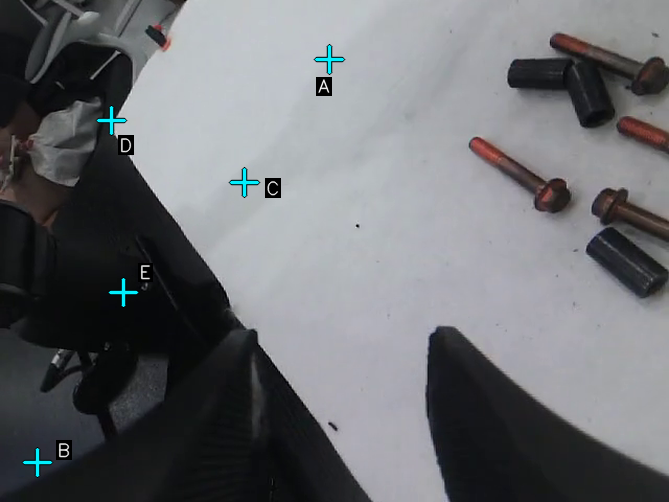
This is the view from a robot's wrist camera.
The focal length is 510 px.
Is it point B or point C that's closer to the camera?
point C

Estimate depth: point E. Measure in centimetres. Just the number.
47.4

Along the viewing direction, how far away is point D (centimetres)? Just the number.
146.7

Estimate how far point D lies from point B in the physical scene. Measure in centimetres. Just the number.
113.0

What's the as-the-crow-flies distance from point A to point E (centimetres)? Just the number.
28.2

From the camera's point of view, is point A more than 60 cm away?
No

